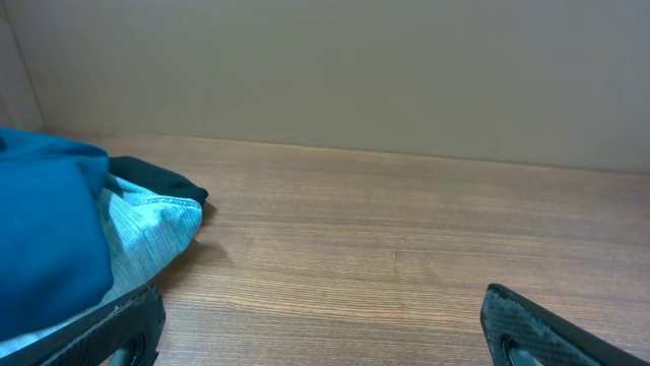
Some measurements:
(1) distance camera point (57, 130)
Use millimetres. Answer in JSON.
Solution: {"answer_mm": 622}
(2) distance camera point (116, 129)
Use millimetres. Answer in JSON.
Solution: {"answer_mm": 629}
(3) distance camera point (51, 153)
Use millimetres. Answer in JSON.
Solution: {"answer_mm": 328}
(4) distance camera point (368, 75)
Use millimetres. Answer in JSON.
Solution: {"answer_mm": 553}
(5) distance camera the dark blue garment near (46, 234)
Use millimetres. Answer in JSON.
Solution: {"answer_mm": 228}
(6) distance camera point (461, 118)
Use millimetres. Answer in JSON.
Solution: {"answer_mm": 583}
